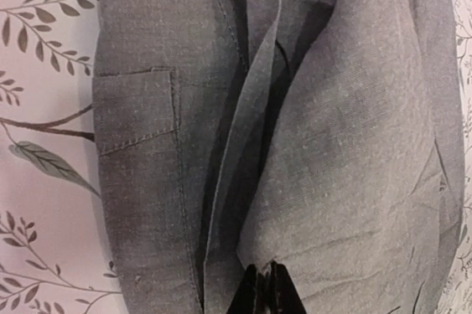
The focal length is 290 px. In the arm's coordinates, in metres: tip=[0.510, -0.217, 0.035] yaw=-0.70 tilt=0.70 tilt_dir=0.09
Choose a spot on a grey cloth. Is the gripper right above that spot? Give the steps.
Grey cloth: at (341, 190)
Spot straight below the gripper: (233, 249)
Error right in the picture ≈ 0.058 m
Error up in the picture ≈ 0.021 m
Picture right, in the arm's axes = (cos(yaw), sin(yaw)) = (cos(-0.70), sin(-0.70)) = (0.765, -0.644)
Picture up, in the arm's axes = (-sin(yaw), cos(yaw)) = (0.644, 0.765)
Move = error right × picture right + error up × picture up = 0.058 × (0.765, -0.644) + 0.021 × (0.644, 0.765) = (0.058, -0.021) m
Goal = tip + move = (0.510, -0.217) + (0.058, -0.021) = (0.568, -0.238) m
Distance to move = √(0.058² + (-0.021)²) = 0.062 m
Lined up (within 0.02 m)? 0.062 ≥ 0.02, so no
